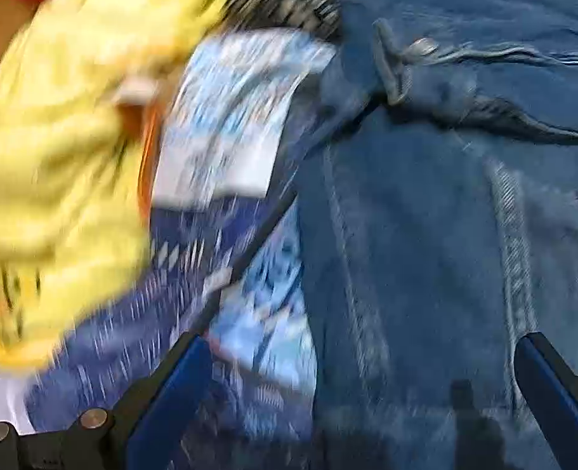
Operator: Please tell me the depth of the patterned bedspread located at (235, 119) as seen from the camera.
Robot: It's about 26.9cm away.
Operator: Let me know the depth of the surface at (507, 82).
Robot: About 21.2cm from the camera.
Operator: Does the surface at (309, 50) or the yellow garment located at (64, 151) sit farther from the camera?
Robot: I think the surface at (309, 50).
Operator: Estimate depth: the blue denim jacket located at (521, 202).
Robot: It's about 16.3cm away.
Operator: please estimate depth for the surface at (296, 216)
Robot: Estimated at 21.2cm.
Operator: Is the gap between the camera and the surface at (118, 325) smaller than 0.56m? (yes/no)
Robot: Yes
